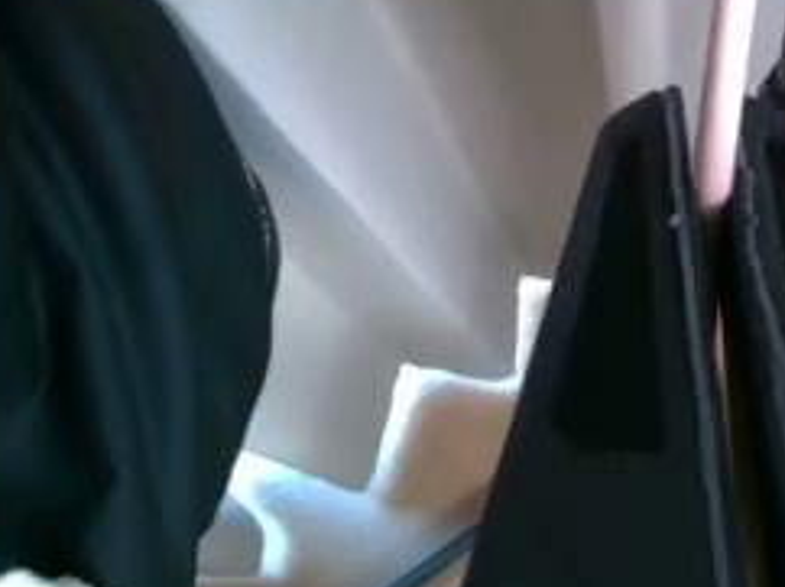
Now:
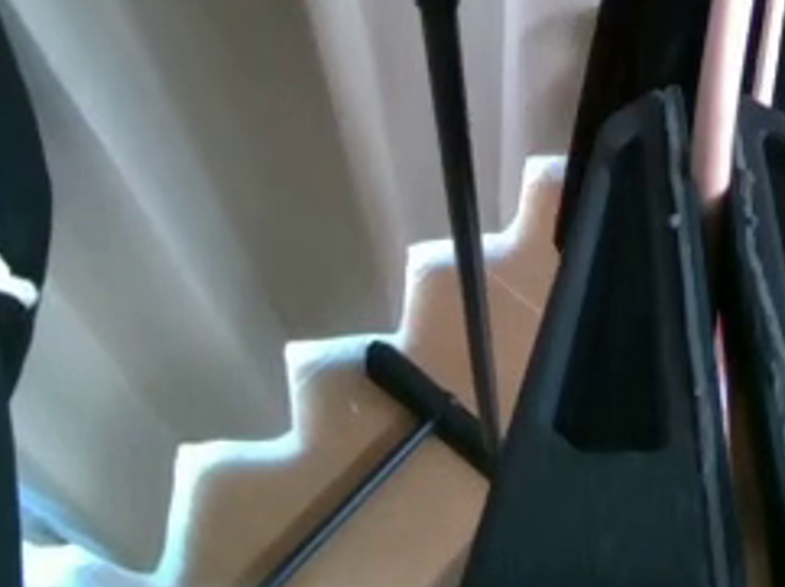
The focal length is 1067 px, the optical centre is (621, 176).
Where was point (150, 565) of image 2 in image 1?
[360, 485]
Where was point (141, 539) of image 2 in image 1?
[351, 467]
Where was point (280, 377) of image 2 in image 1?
[507, 315]
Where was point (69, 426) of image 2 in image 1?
[301, 375]
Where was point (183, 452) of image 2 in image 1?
[404, 372]
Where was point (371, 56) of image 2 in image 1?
[659, 24]
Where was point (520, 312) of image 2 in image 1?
hidden
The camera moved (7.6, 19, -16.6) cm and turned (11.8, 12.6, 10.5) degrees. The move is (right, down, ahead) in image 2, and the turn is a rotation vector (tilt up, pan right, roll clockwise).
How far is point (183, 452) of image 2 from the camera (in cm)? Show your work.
In image 1: (404, 372)
Lens distortion: small
With the camera's turn undone = (404, 372) rotated by (-11.8, -12.6, -10.5) degrees = (188, 701)
Disparity in y = 701 - 452 = 249 px
Pixels from centre = 701 - 176 = 525 px
Depth = (focal length × move down - pixels from centre × move ahead) / disparity = (1067 × 19 - 525 × (-16.6)) / 249 = (20273 - (-8715)) / 249 = 28988 / 249 = 116.4 cm
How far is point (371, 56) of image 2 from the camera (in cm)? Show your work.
In image 1: (659, 24)
Lens distortion: small
With the camera's turn undone = (659, 24) rotated by (-11.8, -12.6, -10.5) degrees = (415, 261)
Disparity in y = 261 - 56 = 205 px
Pixels from centre = 261 - 176 = 85 px
Depth = (focal length × move down - pixels from centre × move ahead) / disparity = (1067 × 19 - 85 × (-16.6)) / 205 = (20273 - (-1411)) / 205 = 21684 / 205 = 105.8 cm
